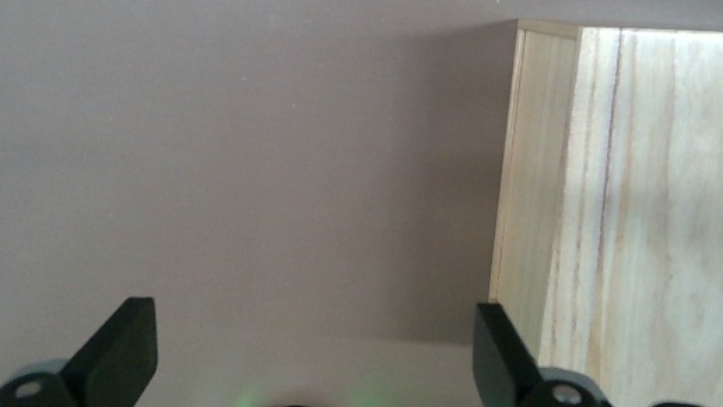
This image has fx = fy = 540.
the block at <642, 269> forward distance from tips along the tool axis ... 26.1 centimetres
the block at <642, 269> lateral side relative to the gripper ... right
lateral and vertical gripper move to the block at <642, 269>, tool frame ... 24.4 centimetres to the right, 7.3 centimetres down
